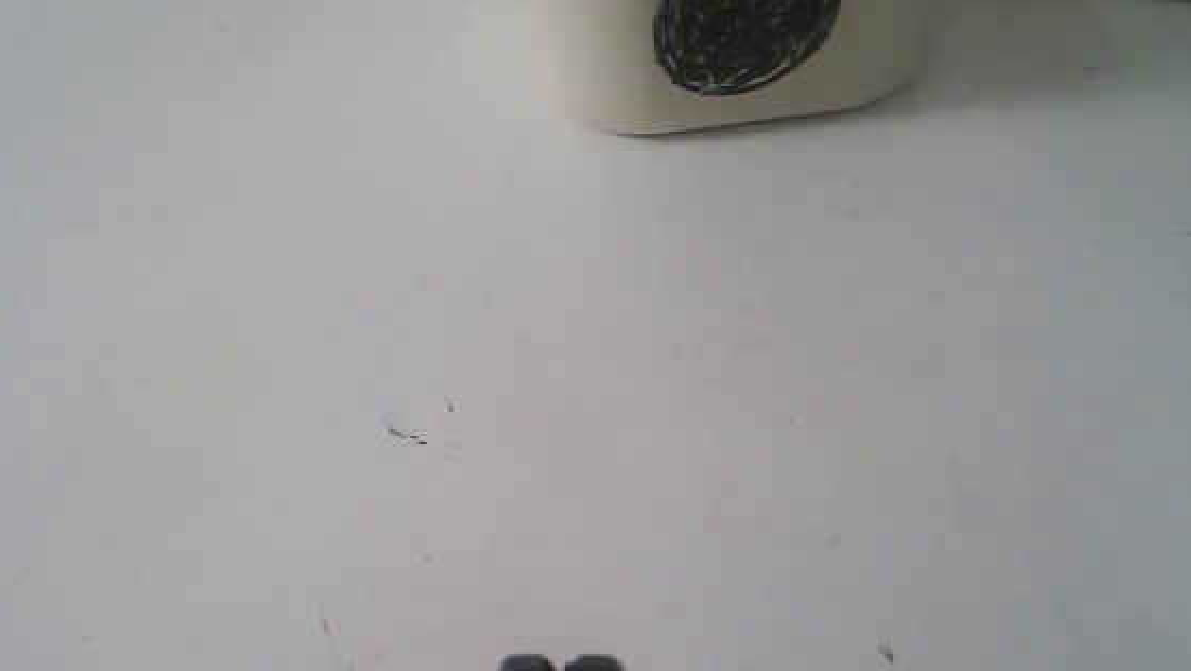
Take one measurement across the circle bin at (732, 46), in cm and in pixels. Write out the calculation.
Real size ~ 12.2 cm
Edge pixels: (555, 57), (920, 57)
Size in pixels = 920 - 555 = 365 px
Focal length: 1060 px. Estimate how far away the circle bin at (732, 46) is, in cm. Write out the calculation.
Distance from the camera = focal length * real size / size in pixels = 1060 * 12.2 / 365 = 35.4 cm
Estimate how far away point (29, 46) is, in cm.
46.3
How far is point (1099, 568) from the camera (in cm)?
27.4
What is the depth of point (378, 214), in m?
0.38
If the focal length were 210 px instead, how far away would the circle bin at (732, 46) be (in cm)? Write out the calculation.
Distance from the camera = focal length * real size / size in pixels = 210 * 12.2 / 365 = 7.0 cm
